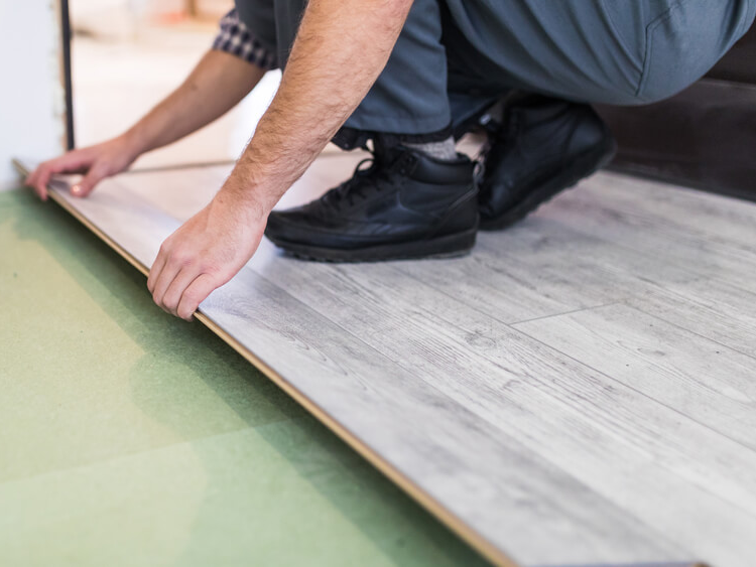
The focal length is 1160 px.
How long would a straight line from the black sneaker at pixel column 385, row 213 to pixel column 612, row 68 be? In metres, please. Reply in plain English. Straight line: 0.33 m.
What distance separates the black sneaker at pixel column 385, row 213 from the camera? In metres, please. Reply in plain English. Roughly 1.46 m.
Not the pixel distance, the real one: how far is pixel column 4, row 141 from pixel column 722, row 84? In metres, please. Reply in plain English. The distance is about 1.14 m.
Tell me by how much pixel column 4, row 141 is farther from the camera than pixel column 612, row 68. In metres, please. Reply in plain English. It's 0.46 m farther away.
